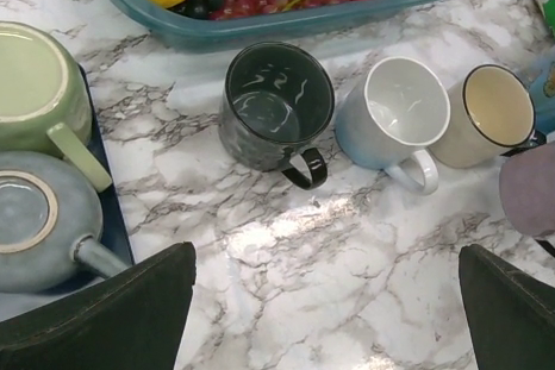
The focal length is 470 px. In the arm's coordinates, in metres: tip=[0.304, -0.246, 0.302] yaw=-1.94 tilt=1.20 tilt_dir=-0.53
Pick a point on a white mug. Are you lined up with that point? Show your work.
White mug: at (492, 120)
Spot straight below the gripper: (215, 307)
Gap right in the image ≈ 0.264 m
Gap up in the image ≈ 0.196 m
Image right, in the arm's axes = (cos(yaw), sin(yaw)) = (cos(-1.94), sin(-1.94)) = (-0.361, -0.933)
Image up, in the arm's axes = (-sin(yaw), cos(yaw)) = (0.933, -0.361)
Move = gap right × image right + gap up × image up = 0.264 × (-0.361, -0.933) + 0.196 × (0.933, -0.361) = (0.088, -0.317) m
Goal = tip + move = (0.304, -0.246) + (0.088, -0.317) = (0.392, -0.563) m
Distance to move = √(0.088² + (-0.317)²) = 0.329 m
Lined up (within 0.02 m)? 0.329 ≥ 0.02, so no
